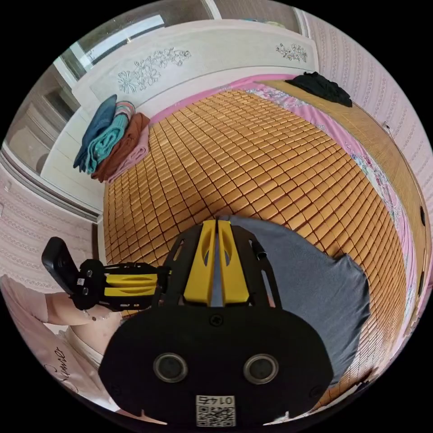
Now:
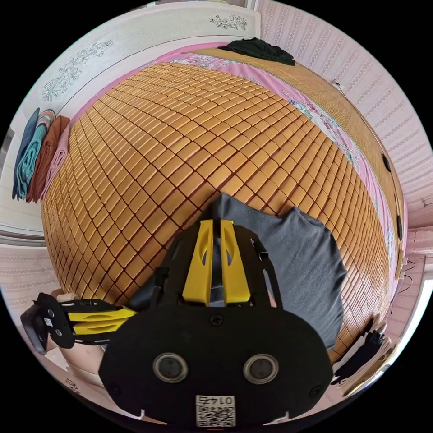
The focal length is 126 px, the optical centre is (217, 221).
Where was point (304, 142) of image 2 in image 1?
[359, 199]
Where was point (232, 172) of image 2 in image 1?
[308, 219]
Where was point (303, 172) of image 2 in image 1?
[355, 227]
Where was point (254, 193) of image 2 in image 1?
[320, 238]
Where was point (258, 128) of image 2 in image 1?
[328, 184]
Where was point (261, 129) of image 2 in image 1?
[330, 185]
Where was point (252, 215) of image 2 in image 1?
[316, 255]
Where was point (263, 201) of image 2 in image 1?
[325, 246]
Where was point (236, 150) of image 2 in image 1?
[312, 201]
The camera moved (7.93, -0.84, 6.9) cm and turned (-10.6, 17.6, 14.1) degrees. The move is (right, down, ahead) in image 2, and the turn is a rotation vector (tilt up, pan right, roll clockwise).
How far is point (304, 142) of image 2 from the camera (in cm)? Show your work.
Same point in image 1: (359, 199)
Lens distortion: too large to triangulate
Depth ~ 21.6 cm
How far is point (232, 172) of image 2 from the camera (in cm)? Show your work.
Same point in image 1: (308, 219)
Lens distortion: too large to triangulate
Depth ~ 19.4 cm
